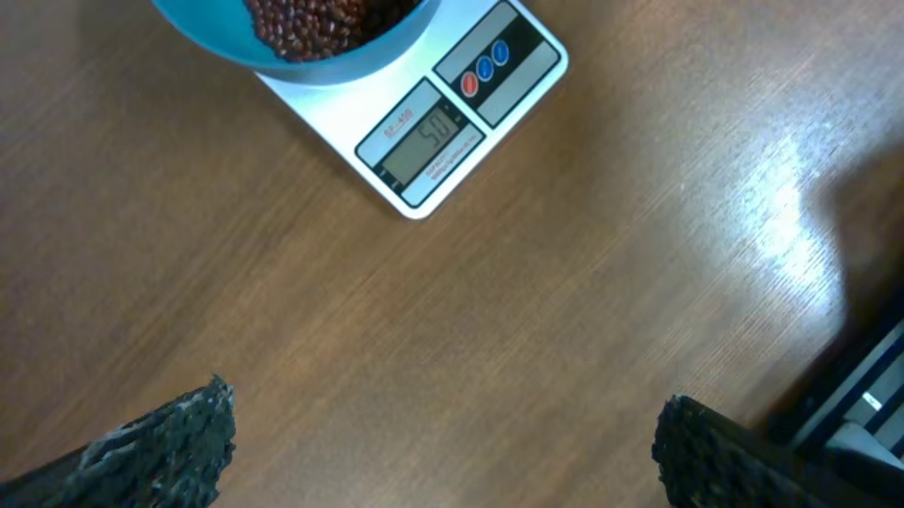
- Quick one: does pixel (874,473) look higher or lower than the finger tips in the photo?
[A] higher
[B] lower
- [B] lower
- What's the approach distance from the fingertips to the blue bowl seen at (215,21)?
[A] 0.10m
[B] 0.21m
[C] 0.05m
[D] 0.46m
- [B] 0.21m
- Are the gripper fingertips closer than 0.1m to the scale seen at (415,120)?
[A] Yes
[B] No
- [B] No
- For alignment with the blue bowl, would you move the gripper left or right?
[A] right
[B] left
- [B] left
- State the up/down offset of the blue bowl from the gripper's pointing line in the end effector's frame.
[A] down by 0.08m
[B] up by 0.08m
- [B] up by 0.08m
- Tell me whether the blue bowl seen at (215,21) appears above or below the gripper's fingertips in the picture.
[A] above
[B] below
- [A] above
